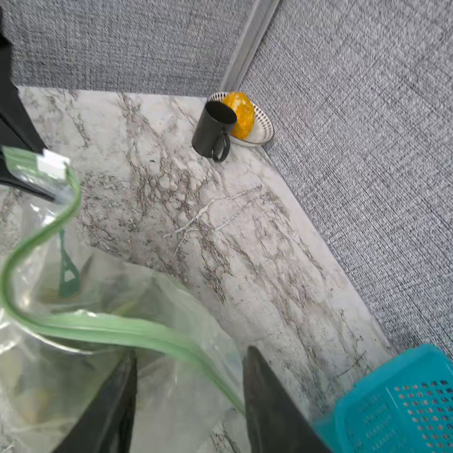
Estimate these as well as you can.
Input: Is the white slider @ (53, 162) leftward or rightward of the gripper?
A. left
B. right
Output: A
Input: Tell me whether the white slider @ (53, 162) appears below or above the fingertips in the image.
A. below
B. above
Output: B
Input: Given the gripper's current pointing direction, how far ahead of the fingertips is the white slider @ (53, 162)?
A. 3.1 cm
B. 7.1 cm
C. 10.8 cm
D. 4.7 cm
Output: B
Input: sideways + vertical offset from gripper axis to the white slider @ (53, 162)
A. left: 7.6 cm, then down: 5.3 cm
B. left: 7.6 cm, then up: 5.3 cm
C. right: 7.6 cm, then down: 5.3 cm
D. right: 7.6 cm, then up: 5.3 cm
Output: B
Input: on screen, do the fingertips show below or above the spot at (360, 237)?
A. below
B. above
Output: A
